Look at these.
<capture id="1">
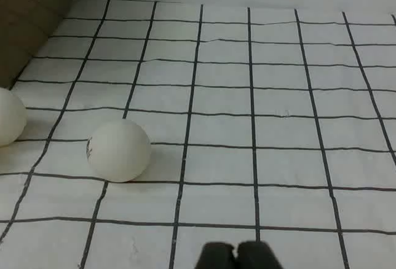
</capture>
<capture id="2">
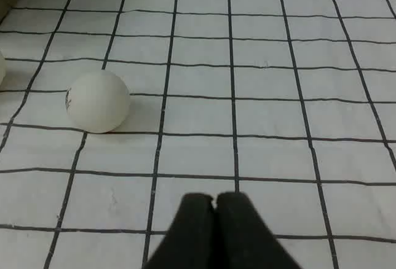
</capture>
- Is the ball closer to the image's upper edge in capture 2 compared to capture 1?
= yes
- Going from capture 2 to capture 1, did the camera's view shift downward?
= no
